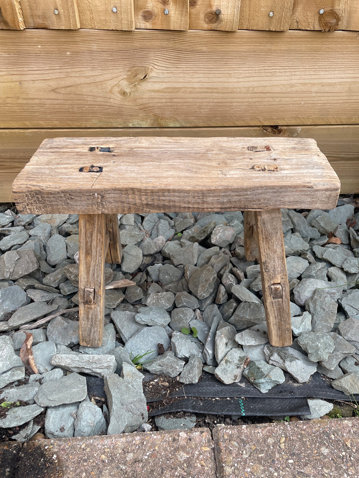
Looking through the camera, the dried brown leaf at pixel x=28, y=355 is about 38 inches away.
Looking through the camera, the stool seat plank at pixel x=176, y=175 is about 33 inches away.
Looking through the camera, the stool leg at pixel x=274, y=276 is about 37 inches away.
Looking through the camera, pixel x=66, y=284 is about 44 inches away.
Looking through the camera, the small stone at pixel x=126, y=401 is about 35 inches away.
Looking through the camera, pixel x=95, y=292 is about 37 inches away.
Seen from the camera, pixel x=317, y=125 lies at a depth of 49 inches.
